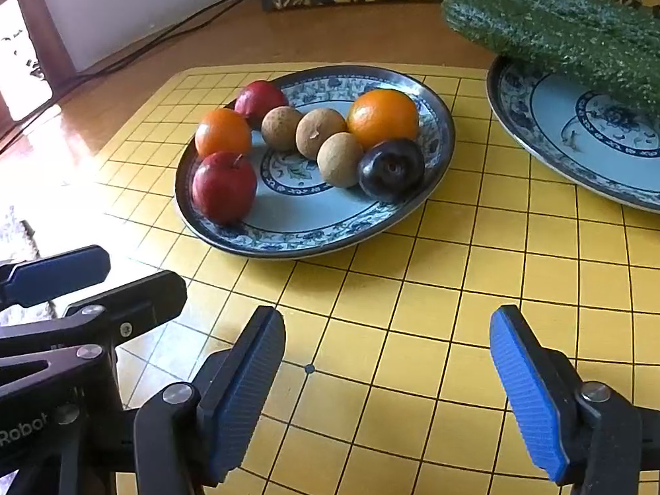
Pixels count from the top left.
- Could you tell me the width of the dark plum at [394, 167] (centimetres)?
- That'd be about 2.7 centimetres.
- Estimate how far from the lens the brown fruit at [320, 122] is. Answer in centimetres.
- Somewhere near 19.2 centimetres.
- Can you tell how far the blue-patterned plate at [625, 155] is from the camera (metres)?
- Somewhere near 0.188 metres.
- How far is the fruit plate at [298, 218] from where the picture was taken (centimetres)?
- 18.4 centimetres or so.
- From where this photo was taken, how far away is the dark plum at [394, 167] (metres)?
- Around 0.165 metres.
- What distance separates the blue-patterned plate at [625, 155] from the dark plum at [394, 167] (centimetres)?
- It comes to 12.6 centimetres.
